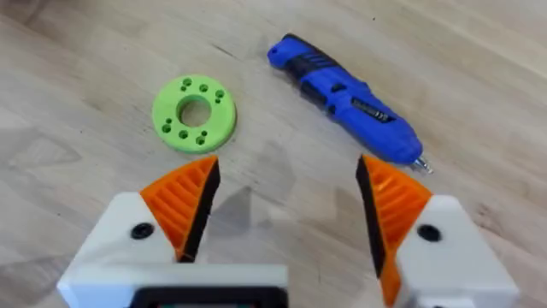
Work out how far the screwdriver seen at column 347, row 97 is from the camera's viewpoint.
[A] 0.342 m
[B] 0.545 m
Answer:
[A]
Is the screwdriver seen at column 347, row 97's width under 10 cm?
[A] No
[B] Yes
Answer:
[B]
